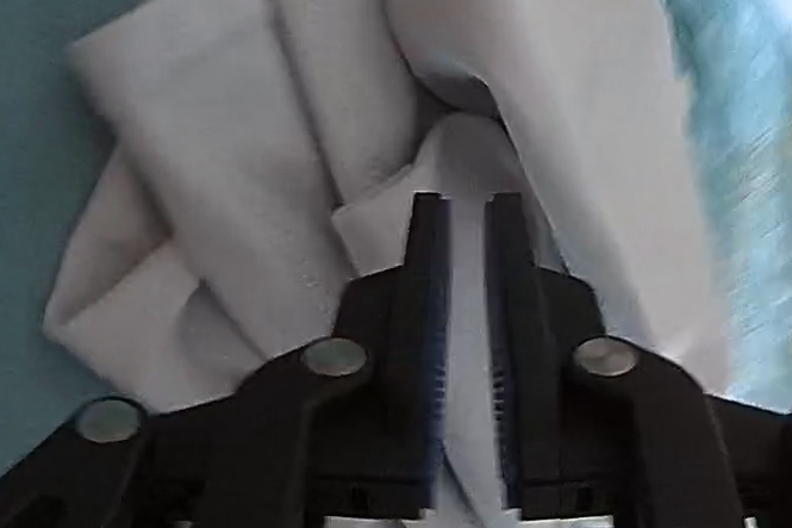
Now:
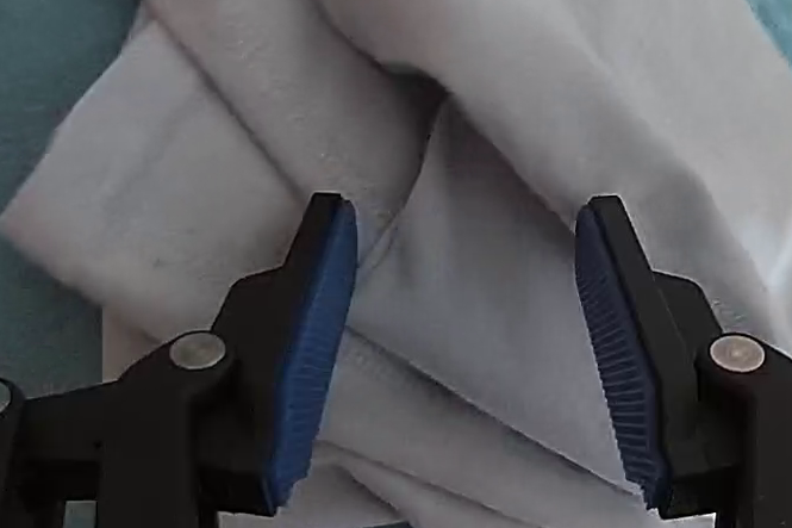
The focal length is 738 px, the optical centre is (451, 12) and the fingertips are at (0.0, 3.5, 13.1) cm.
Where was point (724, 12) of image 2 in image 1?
[671, 160]
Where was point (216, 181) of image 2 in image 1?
[253, 99]
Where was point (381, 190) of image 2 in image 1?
[382, 157]
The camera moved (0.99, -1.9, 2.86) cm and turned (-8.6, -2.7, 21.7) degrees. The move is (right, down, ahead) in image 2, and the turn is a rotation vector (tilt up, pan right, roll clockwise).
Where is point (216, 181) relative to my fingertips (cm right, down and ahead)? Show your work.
In image 1: (253, 99)
Lens distortion: small
Without the rotation = (253, 99) rotated by (8.6, 2.7, -21.7) degrees = (316, 49)
Shift in y = 49 − 181 = -132 px
Pixels from centre = 49 − 12 = 37 px
Depth = (focal length × move down − pixels from centre × move ahead) ÷ shift = (738 × (-1.9) − 37 × 2.86) ÷ (-132) = (-1402.2 − 105.82) ÷ (-132) = -1508.02 ÷ (-132) = 11.4 cm
Right of the camera ≈ -3.9 cm
Down from the camera ≈ 2.8 cm
From the fingertips = (right, down, depth) − fingertips = (-3.9, 2.8, 11.4) − (0.0, 3.5, 13.1) = (-3.9, -0.7, -1.7) cm
Between the fingers? maybe
